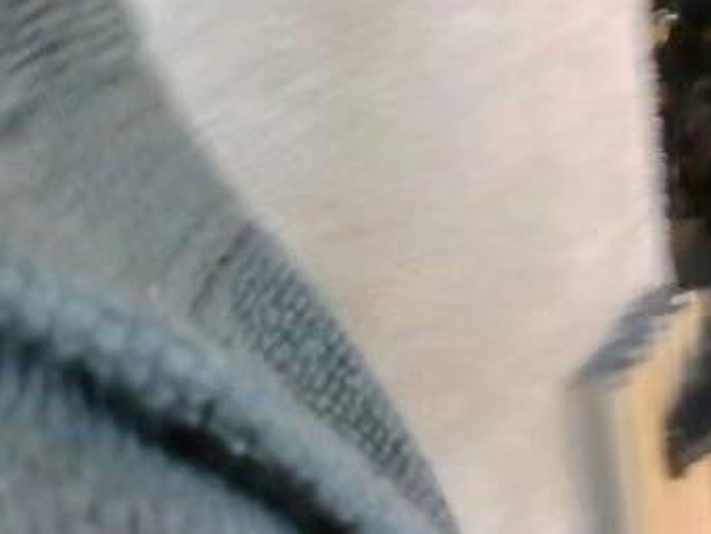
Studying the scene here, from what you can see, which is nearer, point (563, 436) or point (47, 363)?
point (47, 363)

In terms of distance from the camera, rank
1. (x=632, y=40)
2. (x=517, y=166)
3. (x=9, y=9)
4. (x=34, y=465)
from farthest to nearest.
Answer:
(x=632, y=40), (x=517, y=166), (x=34, y=465), (x=9, y=9)

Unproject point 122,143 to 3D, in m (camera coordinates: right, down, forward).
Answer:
(-0.037, -0.020, 0.206)

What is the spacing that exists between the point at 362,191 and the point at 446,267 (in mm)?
42

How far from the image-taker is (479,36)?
0.297 m

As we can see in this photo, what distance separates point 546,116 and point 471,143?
3.8 centimetres

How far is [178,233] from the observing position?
0.219 meters

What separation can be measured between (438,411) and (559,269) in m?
0.067

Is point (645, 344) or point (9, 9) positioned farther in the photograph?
point (645, 344)

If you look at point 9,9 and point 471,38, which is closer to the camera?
point 9,9

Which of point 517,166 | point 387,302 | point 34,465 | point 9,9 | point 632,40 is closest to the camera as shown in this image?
point 9,9

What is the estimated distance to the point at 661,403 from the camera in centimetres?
40.0

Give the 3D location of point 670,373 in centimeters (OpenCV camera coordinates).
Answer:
(10.0, 3.4, 40.5)

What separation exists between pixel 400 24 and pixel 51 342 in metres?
0.102

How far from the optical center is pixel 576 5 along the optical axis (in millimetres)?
334

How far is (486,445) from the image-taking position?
1.085 feet

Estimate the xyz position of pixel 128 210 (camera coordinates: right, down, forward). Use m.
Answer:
(-0.037, -0.009, 0.207)

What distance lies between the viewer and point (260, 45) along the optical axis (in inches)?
9.14

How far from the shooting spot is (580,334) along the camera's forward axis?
37.0 cm

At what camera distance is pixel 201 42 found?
0.219m

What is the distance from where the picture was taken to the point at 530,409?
1.148 feet

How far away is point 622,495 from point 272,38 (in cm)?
21.0

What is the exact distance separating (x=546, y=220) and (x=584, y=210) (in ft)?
0.074
